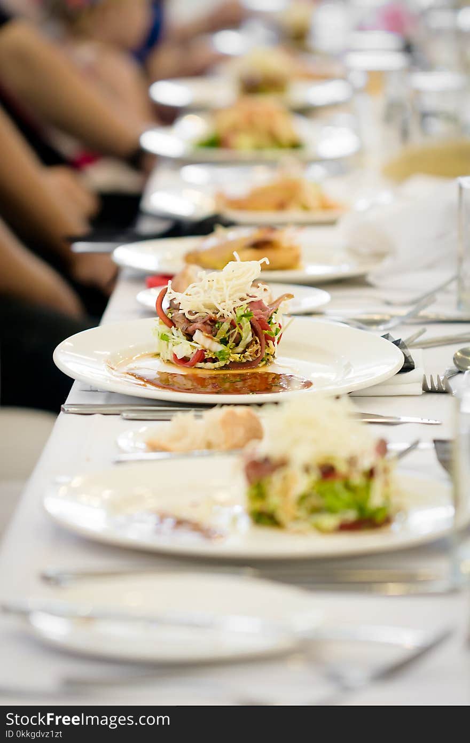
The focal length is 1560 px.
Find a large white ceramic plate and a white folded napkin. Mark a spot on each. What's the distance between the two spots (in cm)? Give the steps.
Large white ceramic plate: pixel (226, 514), depth ≈ 110.0 cm
White folded napkin: pixel (405, 231), depth ≈ 191.8 cm
Difference in the image plane ≈ 34.9 cm
Depth difference = 191.8 − 110.0 = 81.8 cm
Distance = √(difference in the image plane² + depth difference²) = √(34.9² + 81.8²) = 88.9 cm
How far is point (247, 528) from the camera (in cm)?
108.3
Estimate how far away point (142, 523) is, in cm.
108.8
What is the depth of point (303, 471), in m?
1.075
